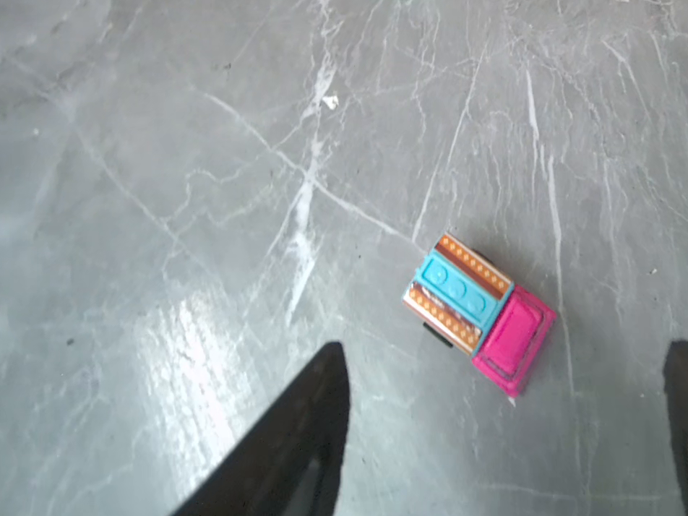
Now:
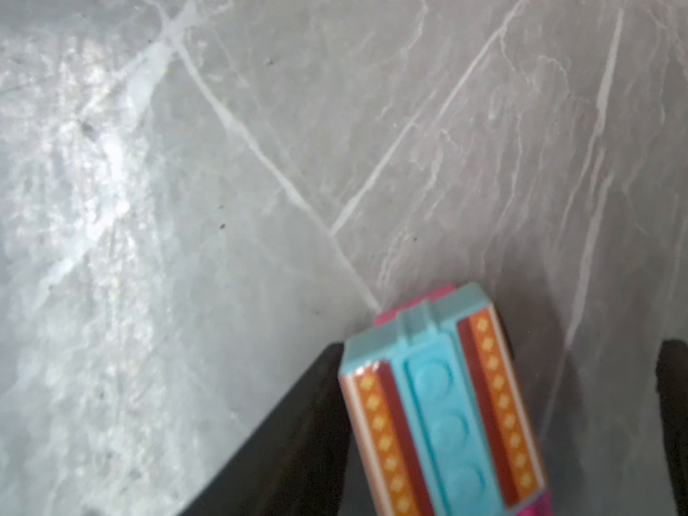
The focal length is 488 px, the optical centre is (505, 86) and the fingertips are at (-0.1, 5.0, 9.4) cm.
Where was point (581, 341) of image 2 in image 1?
[565, 248]
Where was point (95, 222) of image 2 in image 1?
[301, 276]
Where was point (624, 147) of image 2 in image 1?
[554, 139]
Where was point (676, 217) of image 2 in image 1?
[598, 164]
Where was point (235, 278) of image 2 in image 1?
[373, 278]
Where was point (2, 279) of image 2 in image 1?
[270, 315]
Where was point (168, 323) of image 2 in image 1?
[348, 311]
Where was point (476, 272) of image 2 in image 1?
[494, 233]
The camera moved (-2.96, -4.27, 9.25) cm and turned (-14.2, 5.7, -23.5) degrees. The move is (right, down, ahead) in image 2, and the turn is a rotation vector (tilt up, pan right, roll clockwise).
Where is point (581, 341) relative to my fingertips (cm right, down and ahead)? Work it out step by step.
In image 1: (565, 248)
Lens distortion: small
With the camera's turn undone = (565, 248) rotated by (14.2, -5.7, 23.5) degrees = (473, 125)
Disparity in y = 125 - 341 = -216 px
Pixels from centre = 125 - 86 = 39 px
Depth = (focal length * move down - pixels from centre * move ahead) / disparity = (488 * (-4.27) - 39 * 9.25) / (-216) = (-2083.76 - 360.75) / (-216) = -2444.51 / (-216) = 11.3 cm
Right of the camera ~ 1.8 cm
Down from the camera ~ 5.5 cm
From the fingertips = (right, down, depth) - fingertips = (1.8, 5.5, 11.3) - (-0.1, 5.0, 9.4) = (1.9, 0.5, 1.9) cm
Between the fingers? maybe
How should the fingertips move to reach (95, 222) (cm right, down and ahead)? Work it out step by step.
In image 1: (301, 276)
Lens distortion: small, but non-square pixels can throw off triangulation
Depth ~ 9.4 cm
Right of the camera = (x - centre x) * depth / focal length = (95 - 505) * 9.4 / 488 = -7.9 cm
Down from the camera = (y - centre y) * depth / focal length = (222 - 86) * 9.4 / 488 = 2.6 cm
From the fingertips = (right, down, depth) - fingertips = (-7.9, 2.6, 9.4) - (-0.1, 5.0, 9.4) = (-7.8, -2.4, 0.0) cm
Between the fingers? no
